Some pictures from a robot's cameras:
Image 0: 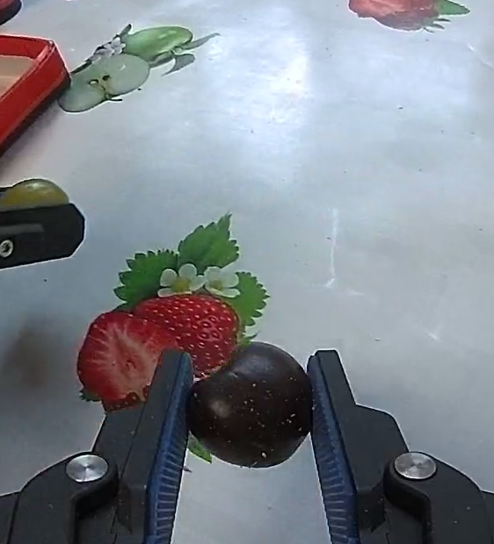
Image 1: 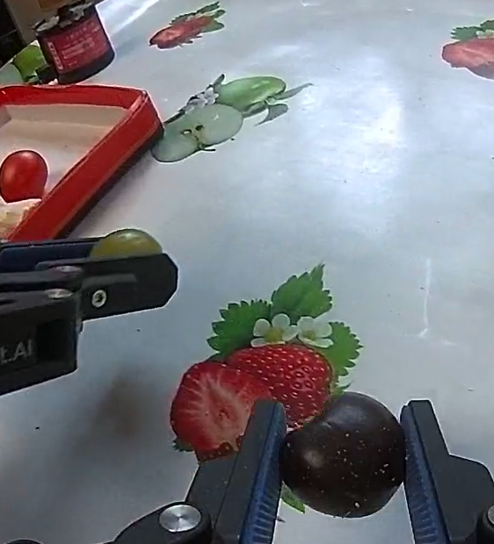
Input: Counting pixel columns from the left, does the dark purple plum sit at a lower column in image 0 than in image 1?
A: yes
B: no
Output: A: yes
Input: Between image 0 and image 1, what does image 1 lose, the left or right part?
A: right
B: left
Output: A: right
